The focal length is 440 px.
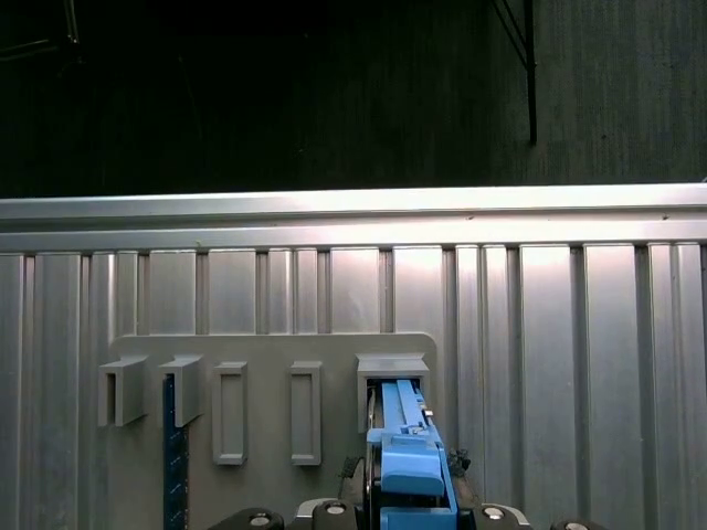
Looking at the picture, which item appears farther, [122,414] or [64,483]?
[64,483]

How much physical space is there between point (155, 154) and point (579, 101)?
1023mm

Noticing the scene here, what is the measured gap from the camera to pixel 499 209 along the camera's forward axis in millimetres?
273

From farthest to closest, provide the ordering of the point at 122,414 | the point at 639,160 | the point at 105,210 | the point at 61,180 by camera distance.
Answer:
the point at 61,180
the point at 639,160
the point at 105,210
the point at 122,414

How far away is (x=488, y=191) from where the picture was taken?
0.898ft

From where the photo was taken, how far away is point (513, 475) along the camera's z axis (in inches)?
10.68

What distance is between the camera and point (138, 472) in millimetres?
272

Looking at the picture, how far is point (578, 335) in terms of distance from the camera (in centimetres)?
27.2

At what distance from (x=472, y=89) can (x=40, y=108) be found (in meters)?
1.071

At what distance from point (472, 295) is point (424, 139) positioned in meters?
0.822

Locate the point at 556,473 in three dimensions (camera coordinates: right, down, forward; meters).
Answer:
(0.126, 0.127, 0.270)

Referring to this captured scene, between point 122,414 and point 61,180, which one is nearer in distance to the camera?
point 122,414

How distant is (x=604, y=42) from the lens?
1029mm

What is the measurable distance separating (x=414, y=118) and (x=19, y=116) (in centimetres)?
99.1

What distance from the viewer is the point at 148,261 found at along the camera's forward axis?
0.281m

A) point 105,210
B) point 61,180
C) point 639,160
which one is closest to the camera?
point 105,210

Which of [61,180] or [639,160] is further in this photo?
[61,180]

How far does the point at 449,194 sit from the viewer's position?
274 mm

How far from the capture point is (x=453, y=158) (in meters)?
1.019

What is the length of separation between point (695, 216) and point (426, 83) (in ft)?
2.835

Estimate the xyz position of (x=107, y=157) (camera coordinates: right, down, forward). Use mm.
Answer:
(-606, -277, 1069)

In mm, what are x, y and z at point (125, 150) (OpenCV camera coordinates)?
(-561, -293, 1067)

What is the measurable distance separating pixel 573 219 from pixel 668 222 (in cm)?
5.9
